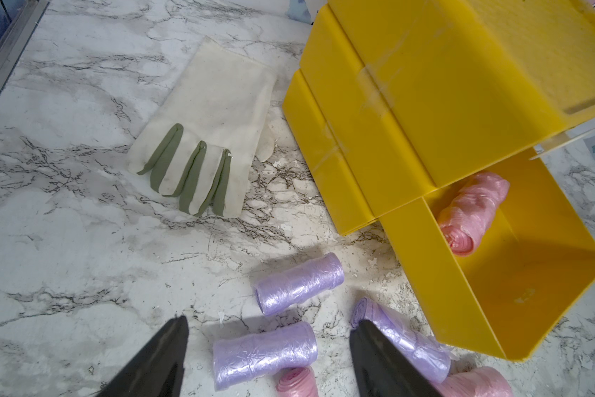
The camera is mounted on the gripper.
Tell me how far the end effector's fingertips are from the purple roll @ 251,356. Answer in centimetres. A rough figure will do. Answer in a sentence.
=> Right now, the purple roll @ 251,356 is 16 cm from the gripper tips.
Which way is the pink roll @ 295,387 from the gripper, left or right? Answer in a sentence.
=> Relative to the gripper, the pink roll @ 295,387 is on the right.
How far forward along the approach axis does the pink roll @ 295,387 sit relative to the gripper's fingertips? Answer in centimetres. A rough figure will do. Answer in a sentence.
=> Counting only the direction the gripper points, the pink roll @ 295,387 is ahead of the jaw tips by 6 cm.
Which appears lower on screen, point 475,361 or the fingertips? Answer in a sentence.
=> Point 475,361 is lower in the picture.
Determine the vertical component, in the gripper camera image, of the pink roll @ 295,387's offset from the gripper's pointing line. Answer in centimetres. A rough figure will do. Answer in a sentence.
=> The vertical component of the pink roll @ 295,387's offset from the gripper axis, in the wrist image, is 16 cm down.
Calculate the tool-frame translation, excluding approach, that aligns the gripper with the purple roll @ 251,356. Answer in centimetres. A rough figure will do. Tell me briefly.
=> Shift 2 cm left and 14 cm down.
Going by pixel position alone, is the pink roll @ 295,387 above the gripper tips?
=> No.
